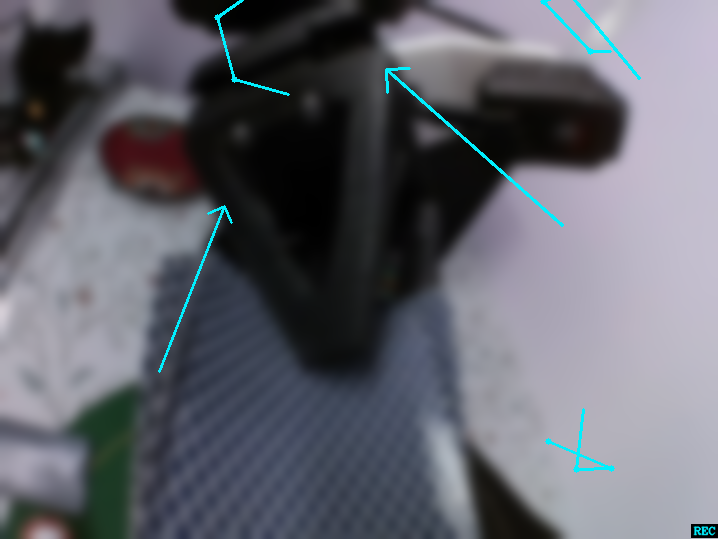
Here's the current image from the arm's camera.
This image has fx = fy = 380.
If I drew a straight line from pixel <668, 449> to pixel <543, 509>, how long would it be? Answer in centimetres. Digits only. 19.6
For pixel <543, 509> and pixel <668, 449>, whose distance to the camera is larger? pixel <543, 509>
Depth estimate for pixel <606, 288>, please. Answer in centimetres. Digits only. 50.6
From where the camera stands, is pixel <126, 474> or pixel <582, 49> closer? pixel <126, 474>
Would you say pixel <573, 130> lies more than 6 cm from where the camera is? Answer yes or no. Yes
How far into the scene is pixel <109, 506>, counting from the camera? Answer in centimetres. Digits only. 20.0
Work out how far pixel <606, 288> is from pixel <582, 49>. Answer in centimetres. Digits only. 47.1
